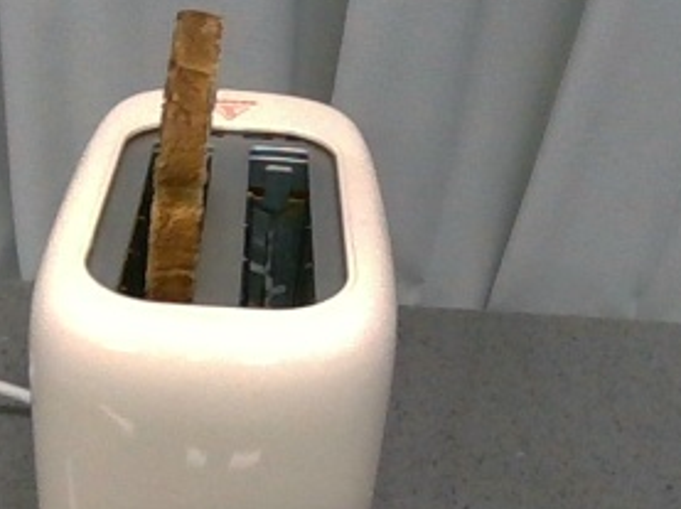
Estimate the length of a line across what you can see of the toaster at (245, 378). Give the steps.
Real size ≈ 12.0 cm
Edge pixels: (30, 378), (389, 378)
Apparent size = 389 − 30 = 359 px
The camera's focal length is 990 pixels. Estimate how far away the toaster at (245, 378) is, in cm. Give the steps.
Depth = focal length × real size ÷ apparent size = 990 × 12.0 ÷ 359 = 33.1 cm
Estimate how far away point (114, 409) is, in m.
0.318
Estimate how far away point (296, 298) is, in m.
0.377
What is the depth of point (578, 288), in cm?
62.8
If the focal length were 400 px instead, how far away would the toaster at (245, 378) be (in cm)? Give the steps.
Depth = focal length × real size ÷ apparent size = 400 × 12.0 ÷ 359 = 13.4 cm
